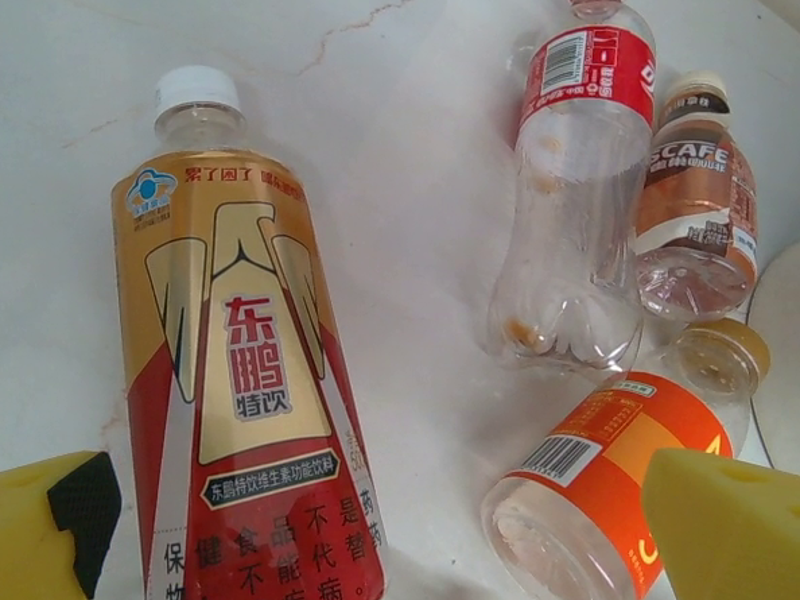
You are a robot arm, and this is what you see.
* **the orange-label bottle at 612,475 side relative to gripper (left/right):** right
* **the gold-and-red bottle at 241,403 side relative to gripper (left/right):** left
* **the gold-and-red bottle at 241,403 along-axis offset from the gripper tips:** 4.2 centimeters
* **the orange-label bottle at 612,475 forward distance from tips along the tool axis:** 6.5 centimeters
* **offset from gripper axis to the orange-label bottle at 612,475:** right: 8.1 centimeters, then down: 6.6 centimeters
